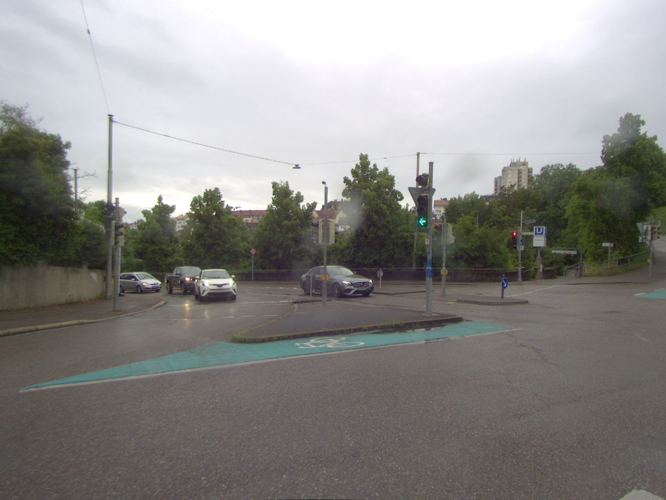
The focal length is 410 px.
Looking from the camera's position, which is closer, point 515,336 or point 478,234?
point 515,336

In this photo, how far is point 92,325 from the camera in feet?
34.4

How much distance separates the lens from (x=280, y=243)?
130 feet

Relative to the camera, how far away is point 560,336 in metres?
8.43

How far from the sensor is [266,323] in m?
9.35

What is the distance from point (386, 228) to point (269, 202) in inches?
463

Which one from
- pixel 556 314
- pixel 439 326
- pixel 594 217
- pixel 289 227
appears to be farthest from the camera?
pixel 289 227

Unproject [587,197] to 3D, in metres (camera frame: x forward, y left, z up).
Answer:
(32.78, -19.78, 3.91)

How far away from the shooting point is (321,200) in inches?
604

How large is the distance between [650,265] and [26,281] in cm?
3683

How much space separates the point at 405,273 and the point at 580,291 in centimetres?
1446

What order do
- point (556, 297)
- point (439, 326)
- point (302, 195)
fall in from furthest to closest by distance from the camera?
point (302, 195) > point (556, 297) > point (439, 326)

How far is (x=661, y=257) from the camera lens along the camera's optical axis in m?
35.2

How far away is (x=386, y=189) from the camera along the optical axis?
115 ft

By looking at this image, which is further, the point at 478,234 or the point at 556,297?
the point at 478,234

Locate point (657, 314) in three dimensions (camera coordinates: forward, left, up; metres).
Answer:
(11.27, -8.64, -1.65)

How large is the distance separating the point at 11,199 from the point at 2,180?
0.62 m

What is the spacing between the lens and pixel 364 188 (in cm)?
3183

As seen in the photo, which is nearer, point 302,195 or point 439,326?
point 439,326

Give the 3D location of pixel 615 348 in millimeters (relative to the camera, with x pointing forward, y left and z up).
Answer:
(7123, -4781, -1603)

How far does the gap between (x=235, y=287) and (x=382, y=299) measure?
25.2ft

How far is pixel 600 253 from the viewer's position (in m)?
30.5

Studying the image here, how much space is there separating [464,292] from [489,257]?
1235cm
